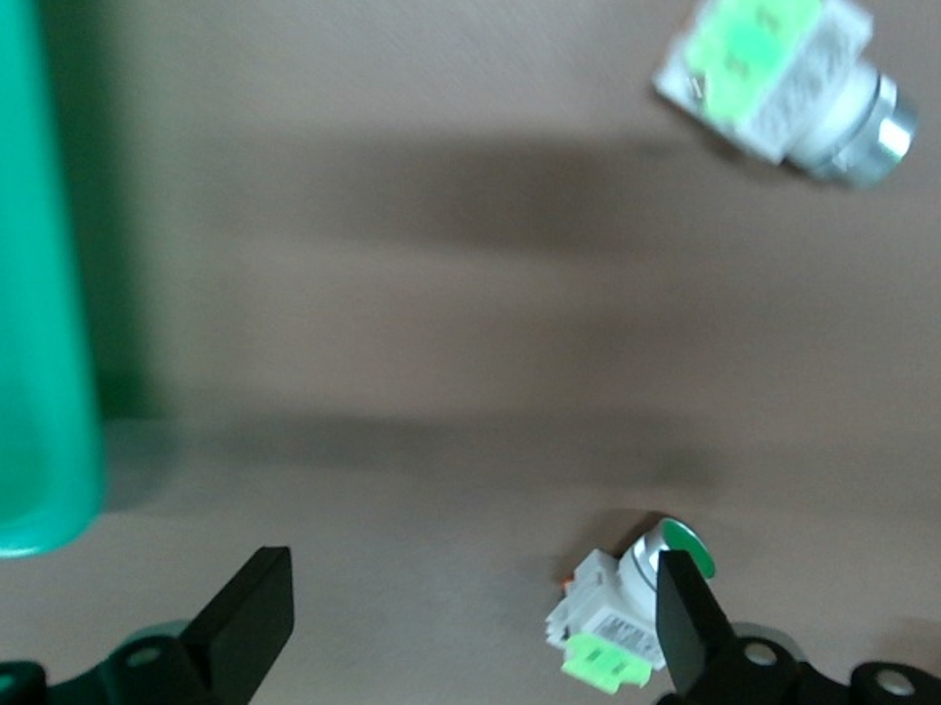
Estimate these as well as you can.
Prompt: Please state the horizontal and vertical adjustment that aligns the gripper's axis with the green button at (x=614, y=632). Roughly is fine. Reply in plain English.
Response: To line the gripper up with the green button at (x=614, y=632) in its own frame, it should move 0.05 metres to the right and 0.05 metres down.

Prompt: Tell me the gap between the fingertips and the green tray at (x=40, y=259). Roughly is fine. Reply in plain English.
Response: The straight-line distance between the gripper tips and the green tray at (x=40, y=259) is 0.14 metres.

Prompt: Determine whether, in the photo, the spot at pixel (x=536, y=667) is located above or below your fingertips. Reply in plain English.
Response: The spot at pixel (x=536, y=667) appears below the fingertips in the photo.

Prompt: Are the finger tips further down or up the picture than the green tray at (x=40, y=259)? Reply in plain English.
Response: The finger tips are further down in the picture.

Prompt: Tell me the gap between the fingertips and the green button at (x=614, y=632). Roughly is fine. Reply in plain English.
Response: The straight-line distance between the gripper tips and the green button at (x=614, y=632) is 0.08 metres.

